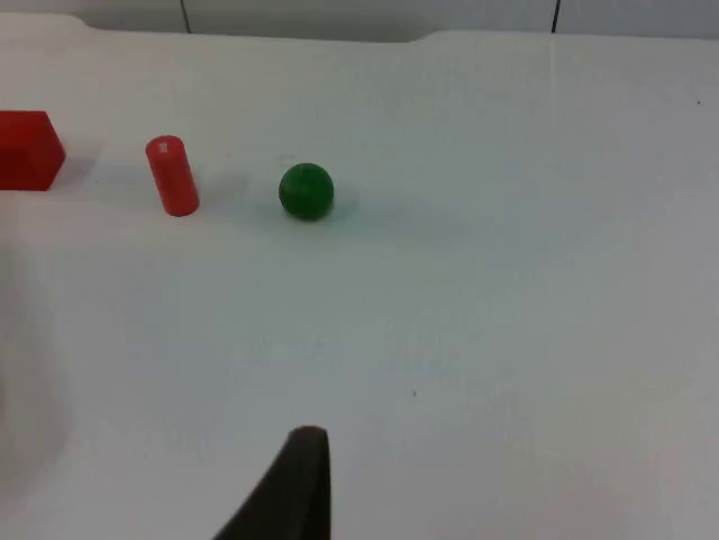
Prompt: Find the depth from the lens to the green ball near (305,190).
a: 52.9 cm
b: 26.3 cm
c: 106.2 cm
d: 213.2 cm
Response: a

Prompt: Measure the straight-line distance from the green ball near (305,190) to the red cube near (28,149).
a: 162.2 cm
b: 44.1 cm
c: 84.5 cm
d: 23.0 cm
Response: d

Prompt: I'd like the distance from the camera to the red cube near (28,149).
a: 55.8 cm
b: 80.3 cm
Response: a

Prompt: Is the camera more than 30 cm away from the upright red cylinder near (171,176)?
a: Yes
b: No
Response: a

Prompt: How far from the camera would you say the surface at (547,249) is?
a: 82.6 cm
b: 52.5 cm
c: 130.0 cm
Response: b

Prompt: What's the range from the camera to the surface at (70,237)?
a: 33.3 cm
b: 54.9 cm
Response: b

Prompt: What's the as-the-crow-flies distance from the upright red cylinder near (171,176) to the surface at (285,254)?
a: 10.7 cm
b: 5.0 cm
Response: a

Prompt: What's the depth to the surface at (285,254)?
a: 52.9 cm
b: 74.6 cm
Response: a

